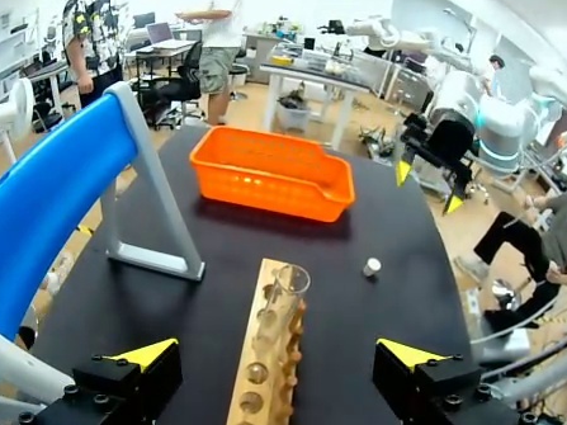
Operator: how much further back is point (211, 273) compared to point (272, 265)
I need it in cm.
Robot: I'd say 7.3 centimeters.
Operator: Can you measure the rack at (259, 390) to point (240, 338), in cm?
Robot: ~12.1 centimeters
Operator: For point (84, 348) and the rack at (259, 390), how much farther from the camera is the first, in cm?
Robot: About 4.9 centimeters further away.
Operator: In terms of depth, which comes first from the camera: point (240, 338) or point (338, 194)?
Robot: Going with point (240, 338).
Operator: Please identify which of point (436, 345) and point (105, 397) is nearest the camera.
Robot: That would be point (105, 397).
